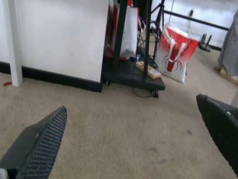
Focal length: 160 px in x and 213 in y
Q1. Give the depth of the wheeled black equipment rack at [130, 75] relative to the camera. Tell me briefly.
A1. Close to 39.4 inches.

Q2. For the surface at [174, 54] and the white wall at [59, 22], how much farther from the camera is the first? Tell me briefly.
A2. About 19.0 inches.

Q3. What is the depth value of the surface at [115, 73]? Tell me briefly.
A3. It's 38.1 inches away.

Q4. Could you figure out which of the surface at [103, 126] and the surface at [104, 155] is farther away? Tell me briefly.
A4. The surface at [103, 126] is the farther one.

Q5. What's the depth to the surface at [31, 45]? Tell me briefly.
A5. That's 31.7 inches.

